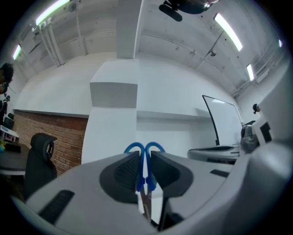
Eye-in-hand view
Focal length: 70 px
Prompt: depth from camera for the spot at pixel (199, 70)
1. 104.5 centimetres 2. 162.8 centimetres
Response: 2. 162.8 centimetres

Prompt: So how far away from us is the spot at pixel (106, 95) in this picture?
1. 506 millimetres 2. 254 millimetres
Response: 1. 506 millimetres

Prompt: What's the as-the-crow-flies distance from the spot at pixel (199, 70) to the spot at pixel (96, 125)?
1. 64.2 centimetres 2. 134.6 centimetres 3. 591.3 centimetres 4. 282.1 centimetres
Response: 4. 282.1 centimetres

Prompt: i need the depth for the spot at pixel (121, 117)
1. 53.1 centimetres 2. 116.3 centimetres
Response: 1. 53.1 centimetres

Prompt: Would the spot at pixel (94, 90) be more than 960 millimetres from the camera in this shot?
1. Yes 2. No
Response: 2. No

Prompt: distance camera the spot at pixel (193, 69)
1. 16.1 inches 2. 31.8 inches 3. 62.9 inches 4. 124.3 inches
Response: 3. 62.9 inches

